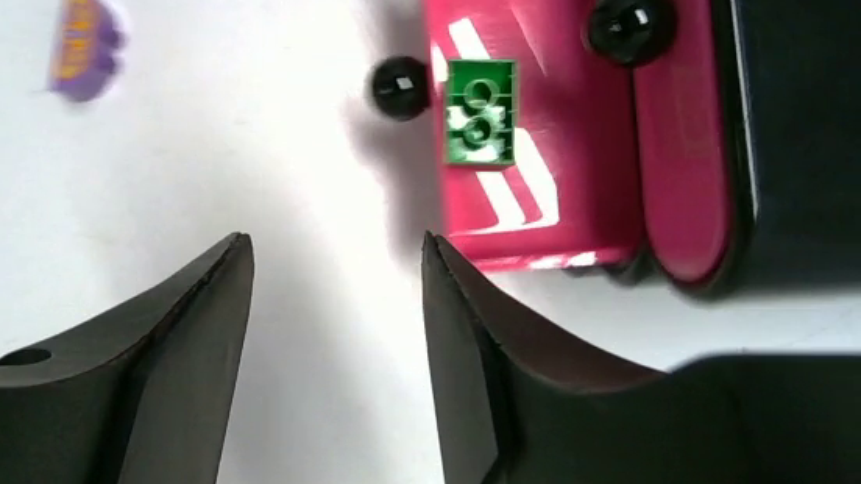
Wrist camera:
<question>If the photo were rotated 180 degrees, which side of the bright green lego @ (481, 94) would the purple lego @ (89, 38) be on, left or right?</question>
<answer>right</answer>
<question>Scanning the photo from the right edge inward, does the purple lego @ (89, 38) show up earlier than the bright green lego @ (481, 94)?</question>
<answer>no</answer>
